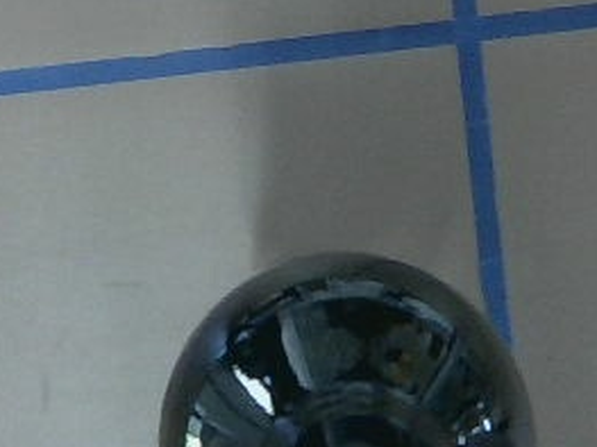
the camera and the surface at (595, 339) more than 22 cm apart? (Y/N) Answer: Y.
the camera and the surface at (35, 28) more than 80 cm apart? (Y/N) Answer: N.
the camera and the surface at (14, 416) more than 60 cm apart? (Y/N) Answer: N.
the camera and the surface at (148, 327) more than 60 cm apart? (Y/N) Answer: N.
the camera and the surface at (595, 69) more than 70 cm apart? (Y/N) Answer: N.
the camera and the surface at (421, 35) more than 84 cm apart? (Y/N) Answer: N.
